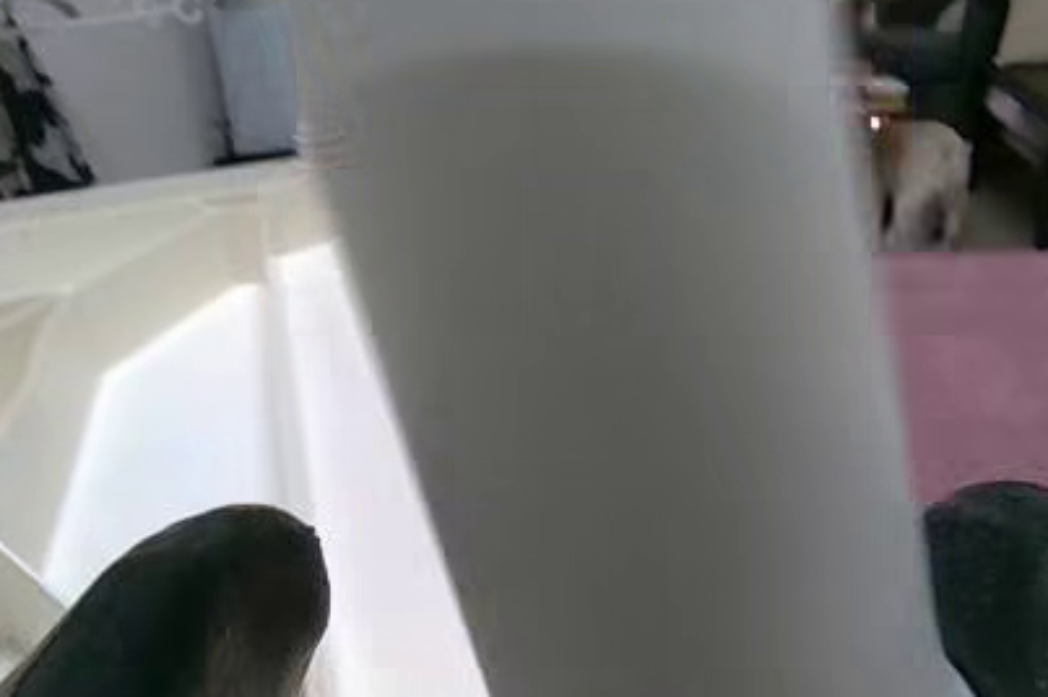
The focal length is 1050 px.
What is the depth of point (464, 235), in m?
0.06
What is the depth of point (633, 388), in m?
0.06
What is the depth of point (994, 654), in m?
0.08
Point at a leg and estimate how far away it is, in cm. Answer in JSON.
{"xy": [669, 487], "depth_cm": 6.4}
